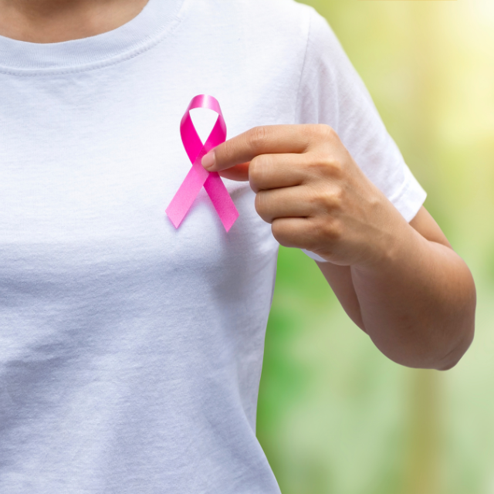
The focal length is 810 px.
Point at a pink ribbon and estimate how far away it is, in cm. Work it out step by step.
Location: (200, 171)
Endpoints: (201, 94), (226, 230)
Size in pixels = sqrt((226 - 201)**2 + (230 - 94)**2) = 138 px
Real size ~ 9.0 cm
Distance = focal length * real size / size in pixels = 810 * 9.0 / 138 = 52.8 cm
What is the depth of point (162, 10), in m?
0.57
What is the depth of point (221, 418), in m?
0.56
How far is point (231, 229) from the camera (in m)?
0.55
